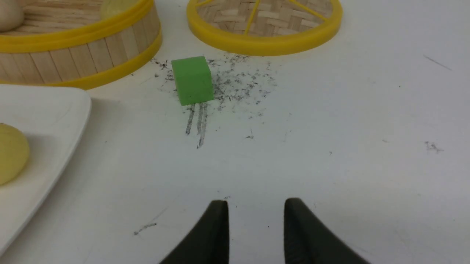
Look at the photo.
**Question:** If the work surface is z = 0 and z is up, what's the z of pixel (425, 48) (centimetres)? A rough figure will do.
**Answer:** 0 centimetres

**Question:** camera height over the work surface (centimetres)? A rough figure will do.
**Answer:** 21 centimetres

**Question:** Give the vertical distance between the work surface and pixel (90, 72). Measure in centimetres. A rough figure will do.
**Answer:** 2 centimetres

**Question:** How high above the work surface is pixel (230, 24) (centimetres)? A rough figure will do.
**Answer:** 2 centimetres

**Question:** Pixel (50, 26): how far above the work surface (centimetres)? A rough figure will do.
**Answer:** 3 centimetres

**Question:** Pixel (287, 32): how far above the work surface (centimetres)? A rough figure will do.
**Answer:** 2 centimetres

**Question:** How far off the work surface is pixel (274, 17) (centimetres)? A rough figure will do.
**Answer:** 3 centimetres

